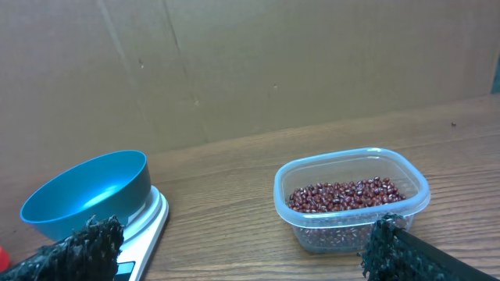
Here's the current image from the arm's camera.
I need the distance between the fingertips and the scale at (143, 229). Something like 0.316 meters.
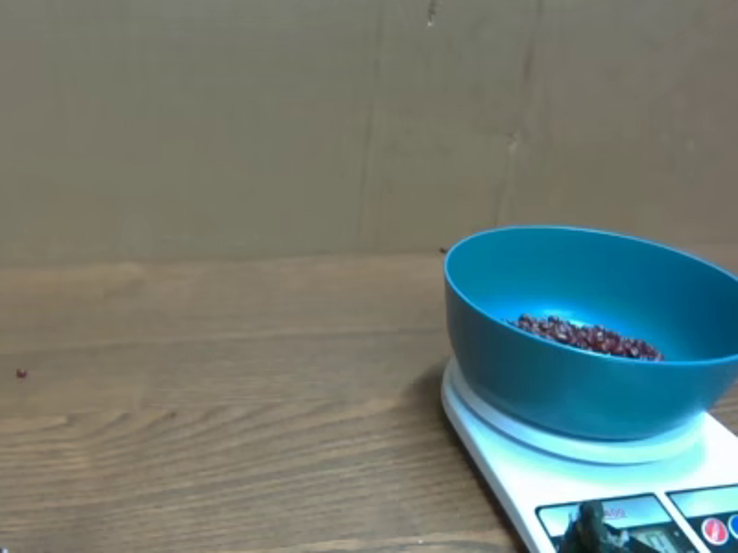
I need the distance between the fingertips and the scale at (689, 489). Something like 0.302 meters.
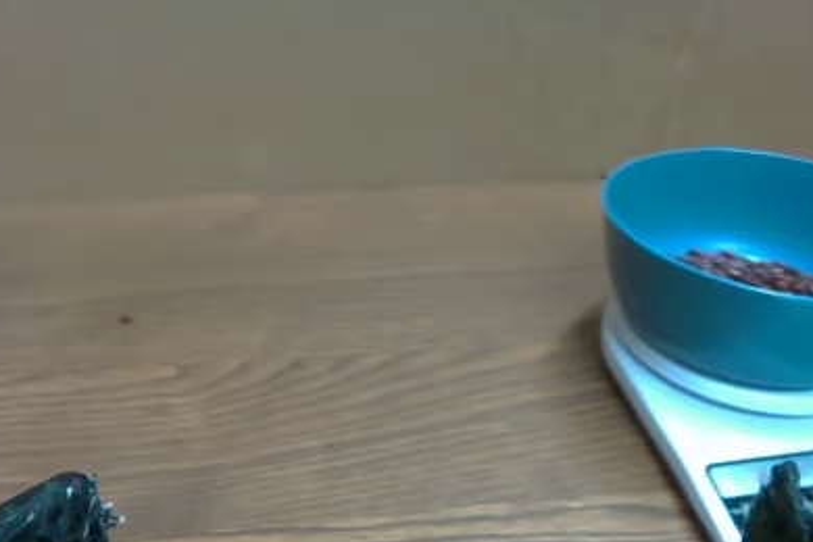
I need the distance between the fingertips and the bowl at (770, 207). Something like 0.377 meters.
